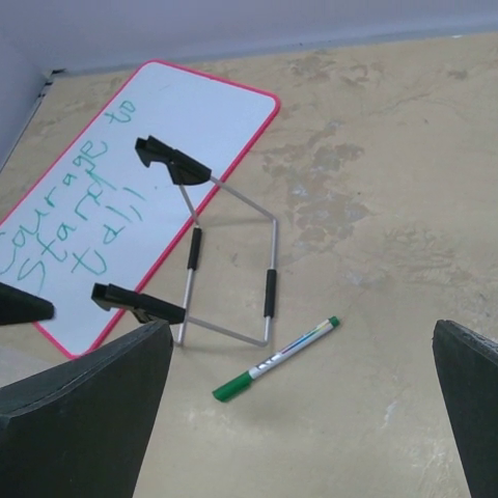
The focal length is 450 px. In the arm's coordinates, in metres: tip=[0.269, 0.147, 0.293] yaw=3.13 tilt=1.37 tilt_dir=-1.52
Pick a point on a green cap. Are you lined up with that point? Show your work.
Green cap: at (227, 391)
Going straight down, the gripper lands at: (404, 449)
Offset right in the image ≈ -0.162 m
Offset up in the image ≈ 0.058 m
Image right, in the arm's axes = (cos(yaw), sin(yaw)) = (cos(3.13), sin(3.13)) = (-1.000, 0.012)
Image up, in the arm's axes = (-sin(yaw), cos(yaw)) = (-0.012, -1.000)
Move = offset right × image right + offset up × image up = -0.162 × (-1.000, 0.012) + 0.058 × (-0.012, -1.000) = (0.161, -0.060) m
New position = tip + move = (0.269, 0.147) + (0.161, -0.060) = (0.430, 0.087) m
Length of the move = √(0.161² + (-0.060)²) = 0.172 m
Lined up (within 0.02 m)? 0.172 ≥ 0.02, so no
